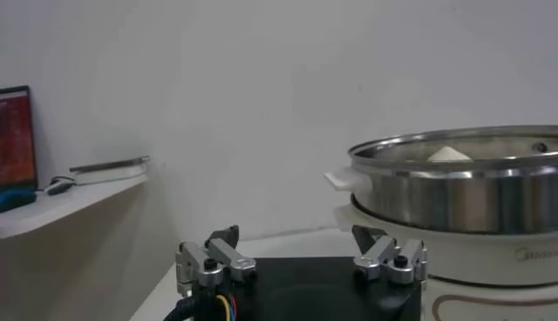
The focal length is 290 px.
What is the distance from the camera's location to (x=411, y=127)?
68.1 centimetres

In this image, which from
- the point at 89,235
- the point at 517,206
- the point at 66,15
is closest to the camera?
the point at 517,206

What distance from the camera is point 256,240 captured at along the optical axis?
0.730m

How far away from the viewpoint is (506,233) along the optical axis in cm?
26.9

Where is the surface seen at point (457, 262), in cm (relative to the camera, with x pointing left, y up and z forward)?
(-18.3, -10.0, 29.3)

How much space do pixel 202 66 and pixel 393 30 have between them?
0.447 m

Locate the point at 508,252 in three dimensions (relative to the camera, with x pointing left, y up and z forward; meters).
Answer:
(-0.220, -0.083, 0.273)

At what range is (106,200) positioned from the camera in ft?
2.406

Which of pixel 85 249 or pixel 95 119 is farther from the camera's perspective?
pixel 85 249

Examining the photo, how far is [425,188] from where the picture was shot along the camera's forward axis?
0.296m

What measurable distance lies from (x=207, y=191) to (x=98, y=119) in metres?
0.323

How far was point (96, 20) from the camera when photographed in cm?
66.9

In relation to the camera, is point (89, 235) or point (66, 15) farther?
point (89, 235)

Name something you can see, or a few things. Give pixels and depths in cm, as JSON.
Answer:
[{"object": "steamer", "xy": [462, 188], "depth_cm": 27.7}]

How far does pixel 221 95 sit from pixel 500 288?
0.612 meters

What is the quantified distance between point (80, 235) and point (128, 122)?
0.331 meters

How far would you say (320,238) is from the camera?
685 mm

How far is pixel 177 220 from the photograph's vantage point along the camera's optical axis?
74.2cm
